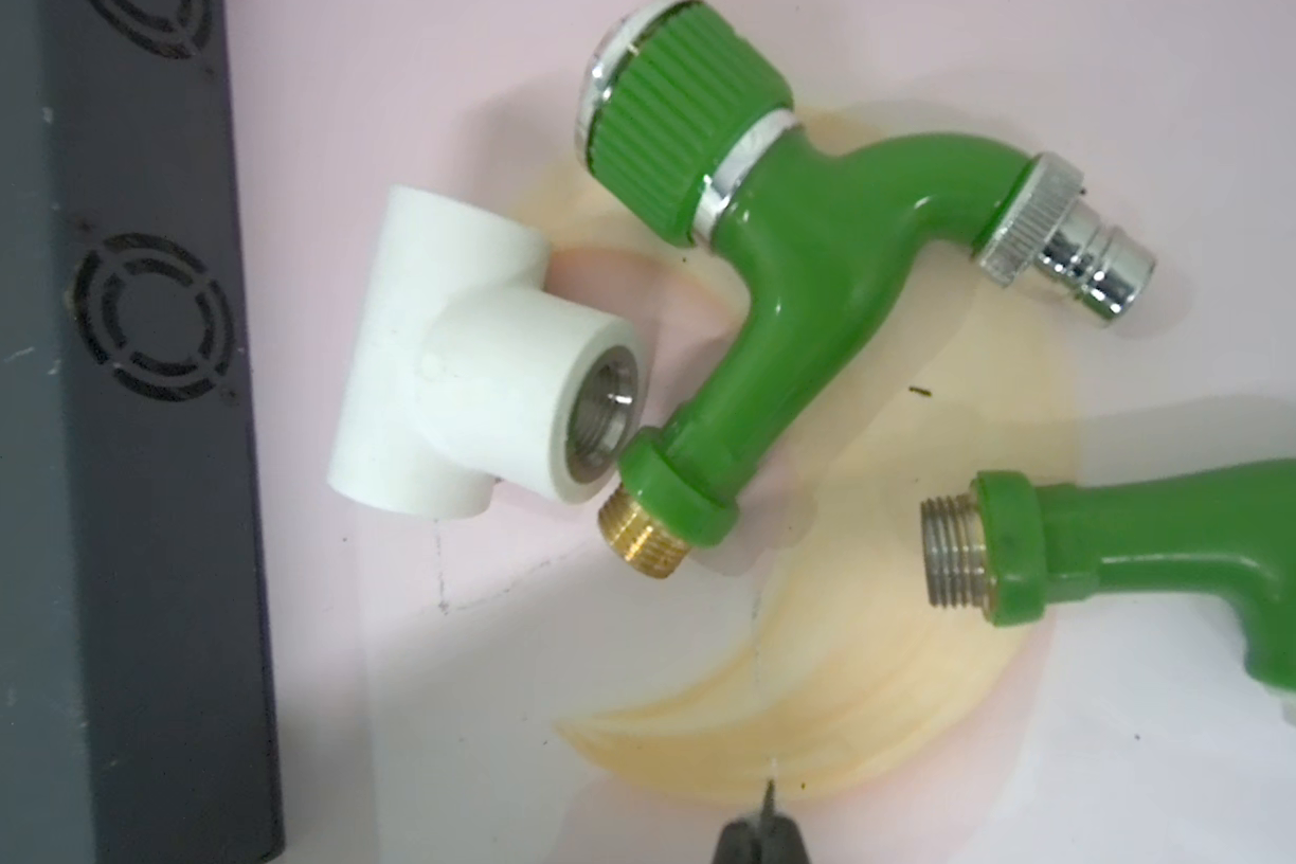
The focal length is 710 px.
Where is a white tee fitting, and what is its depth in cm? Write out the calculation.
Location: (463, 363)
Edge pixels: (356, 340), (643, 403)
Span in pixels = √((643 - 356)² + (403 - 340)²) = 294 px
Physical span ≈ 5.9 cm
Depth = focal length · physical span / span in pixels = 710 · 5.9 / 294 = 14.2 cm
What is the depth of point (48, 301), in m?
0.152
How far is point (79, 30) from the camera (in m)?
0.159
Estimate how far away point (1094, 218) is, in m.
0.131
